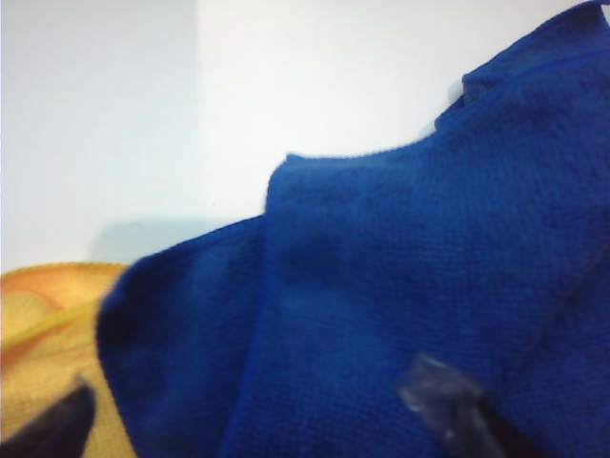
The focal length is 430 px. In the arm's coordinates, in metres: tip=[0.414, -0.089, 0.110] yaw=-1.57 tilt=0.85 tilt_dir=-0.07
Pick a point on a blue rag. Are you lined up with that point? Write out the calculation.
Blue rag: pixel (263, 338)
Spot straight below the gripper: (270, 399)
Offset right in the picture: about -0.003 m
Offset up in the picture: about 0.016 m
Picture right, in the arm's axes = (cos(yaw), sin(yaw)) = (cos(-1.57), sin(-1.57)) = (0.001, -1.000)
Picture up, in the arm's axes = (-sin(yaw), cos(yaw)) = (1.000, 0.001)
Move = offset right * picture right + offset up * picture up = -0.003 * (0.001, -1.000) + 0.016 * (1.000, 0.001) = (0.016, 0.003) m
Target = tip + move = (0.414, -0.089) + (0.016, 0.003) = (0.430, -0.086) m
Distance to move = sqrt(0.016^2 + 0.003^2) = 0.016 m
Lined up (within 0.02 m)? 0.016 < 0.02, so yes
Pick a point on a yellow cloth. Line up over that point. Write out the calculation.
Yellow cloth: pixel (50, 301)
Spot straight below the gripper: (270, 399)
Offset right in the picture: about -0.071 m
Offset up in the picture: about 0.026 m
Picture right, in the arm's axes = (cos(yaw), sin(yaw)) = (cos(-1.57), sin(-1.57)) = (0.001, -1.000)
Picture up, in the arm's axes = (-sin(yaw), cos(yaw)) = (1.000, 0.001)
Move = offset right * picture right + offset up * picture up = -0.071 * (0.001, -1.000) + 0.026 * (1.000, 0.001) = (0.026, 0.071) m
Target = tip + move = (0.414, -0.089) + (0.026, 0.071) = (0.440, -0.018) m
Distance to move = sqrt(0.026^2 + 0.071^2) = 0.076 m
Already lined up (within 0.02 m)? 0.076 >= 0.02, so no
